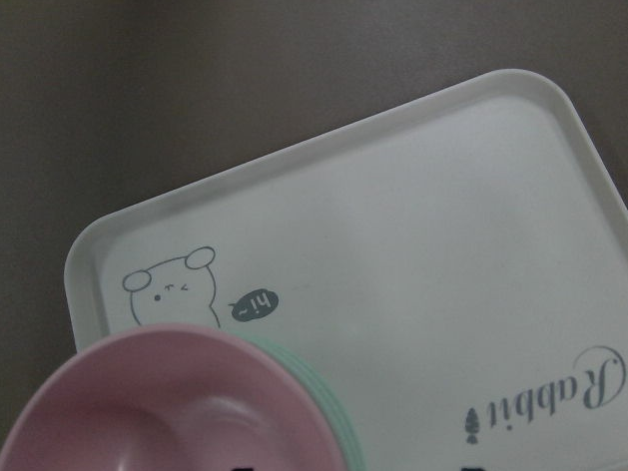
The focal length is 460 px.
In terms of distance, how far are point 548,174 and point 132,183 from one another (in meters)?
0.25

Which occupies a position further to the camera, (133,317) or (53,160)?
(53,160)

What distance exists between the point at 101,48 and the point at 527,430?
0.35m

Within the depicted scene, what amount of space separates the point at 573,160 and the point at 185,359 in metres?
0.23

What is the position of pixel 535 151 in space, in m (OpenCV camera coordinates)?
(0.126, -0.048, 0.261)

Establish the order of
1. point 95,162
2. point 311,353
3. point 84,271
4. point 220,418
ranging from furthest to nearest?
1. point 95,162
2. point 84,271
3. point 311,353
4. point 220,418

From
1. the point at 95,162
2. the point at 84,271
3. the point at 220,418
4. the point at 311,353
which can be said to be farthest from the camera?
the point at 95,162

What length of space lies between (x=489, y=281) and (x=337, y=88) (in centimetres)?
14.7

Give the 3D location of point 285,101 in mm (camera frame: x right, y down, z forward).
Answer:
(-18, -85, 291)

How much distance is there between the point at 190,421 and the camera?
233 millimetres

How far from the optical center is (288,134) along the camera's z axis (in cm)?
28.6

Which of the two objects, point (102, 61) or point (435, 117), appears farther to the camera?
point (102, 61)

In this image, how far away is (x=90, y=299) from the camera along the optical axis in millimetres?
279

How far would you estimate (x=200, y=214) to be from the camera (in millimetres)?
283

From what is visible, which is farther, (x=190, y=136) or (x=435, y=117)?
(x=190, y=136)

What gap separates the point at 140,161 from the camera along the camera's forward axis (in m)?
0.30

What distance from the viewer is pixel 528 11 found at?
0.916ft

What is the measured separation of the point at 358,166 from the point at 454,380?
5.15 inches

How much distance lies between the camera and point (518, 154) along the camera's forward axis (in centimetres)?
26.2

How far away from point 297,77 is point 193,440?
21.9 centimetres

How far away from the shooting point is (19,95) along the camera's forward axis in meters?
0.32

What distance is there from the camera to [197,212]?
0.930ft

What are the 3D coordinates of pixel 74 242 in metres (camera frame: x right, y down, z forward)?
(-0.145, 0.005, 0.281)
